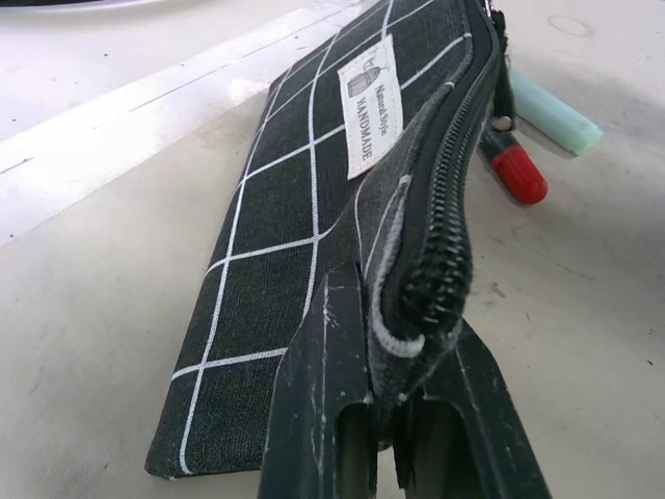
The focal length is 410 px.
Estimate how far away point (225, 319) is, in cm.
13.2
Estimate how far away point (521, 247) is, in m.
0.184
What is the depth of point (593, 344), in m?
0.155
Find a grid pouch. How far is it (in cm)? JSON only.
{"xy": [361, 150], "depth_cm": 13.5}
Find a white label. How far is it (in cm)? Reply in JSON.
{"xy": [368, 80], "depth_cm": 15.0}
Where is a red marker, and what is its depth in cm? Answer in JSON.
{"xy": [502, 150], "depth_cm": 21.3}
